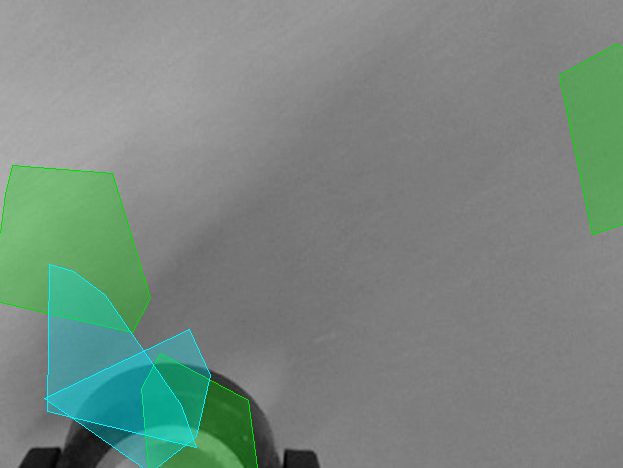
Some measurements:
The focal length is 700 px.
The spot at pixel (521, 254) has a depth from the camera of 0.193 meters.
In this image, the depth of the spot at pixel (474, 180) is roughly 0.187 meters.
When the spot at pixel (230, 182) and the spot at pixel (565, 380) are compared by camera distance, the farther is the spot at pixel (565, 380).
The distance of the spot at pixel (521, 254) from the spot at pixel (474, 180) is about 0.024 meters.
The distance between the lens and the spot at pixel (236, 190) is 0.175 meters.
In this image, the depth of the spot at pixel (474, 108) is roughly 0.184 meters.
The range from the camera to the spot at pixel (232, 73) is 0.170 meters.
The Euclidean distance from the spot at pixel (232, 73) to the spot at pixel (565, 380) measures 0.123 meters.
